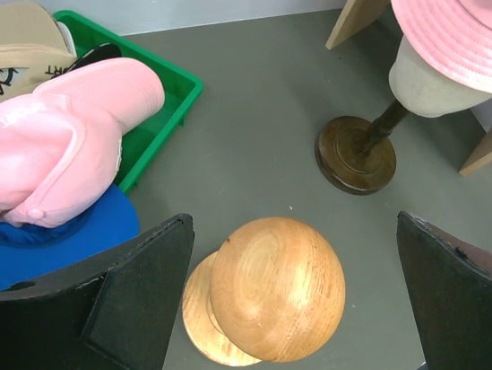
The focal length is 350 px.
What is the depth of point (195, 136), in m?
0.577
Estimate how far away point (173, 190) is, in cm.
52.9
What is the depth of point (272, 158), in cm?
60.2
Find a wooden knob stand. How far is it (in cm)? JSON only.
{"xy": [273, 287], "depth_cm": 27.9}
